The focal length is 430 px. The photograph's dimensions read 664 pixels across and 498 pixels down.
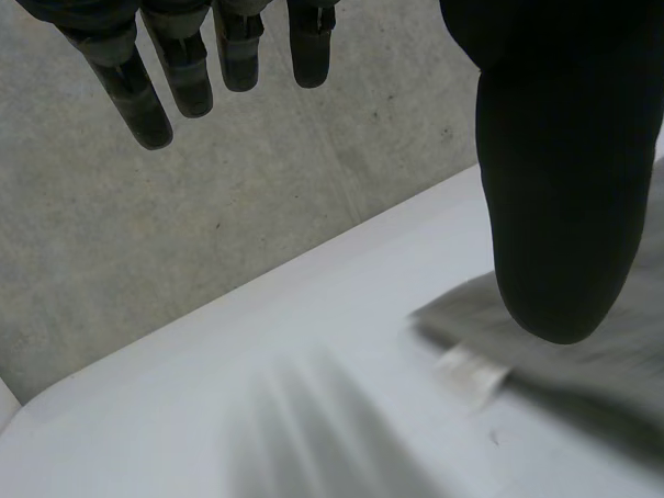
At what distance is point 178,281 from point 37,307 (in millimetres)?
191

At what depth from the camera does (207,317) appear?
604 mm

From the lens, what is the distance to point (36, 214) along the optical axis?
1.903ft

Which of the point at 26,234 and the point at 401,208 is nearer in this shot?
the point at 26,234

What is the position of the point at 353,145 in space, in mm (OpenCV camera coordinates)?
(36, -170, 707)

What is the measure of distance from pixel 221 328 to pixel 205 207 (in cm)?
19.7

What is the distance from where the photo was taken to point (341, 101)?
69.0cm

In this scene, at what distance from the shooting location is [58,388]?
1.923ft

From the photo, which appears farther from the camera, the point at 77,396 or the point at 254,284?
the point at 254,284

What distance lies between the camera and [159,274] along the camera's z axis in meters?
0.640

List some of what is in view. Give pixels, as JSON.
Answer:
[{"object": "small white label", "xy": [472, 375]}]

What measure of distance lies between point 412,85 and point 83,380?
0.671 m

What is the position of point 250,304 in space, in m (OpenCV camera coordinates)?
(-0.111, 0.075, 0.585)

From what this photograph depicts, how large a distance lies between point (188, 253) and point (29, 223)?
21.2 centimetres

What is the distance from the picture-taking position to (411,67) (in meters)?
0.719

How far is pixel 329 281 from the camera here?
53.9 centimetres

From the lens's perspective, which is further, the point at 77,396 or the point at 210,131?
the point at 210,131

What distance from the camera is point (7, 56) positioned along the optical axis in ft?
1.790
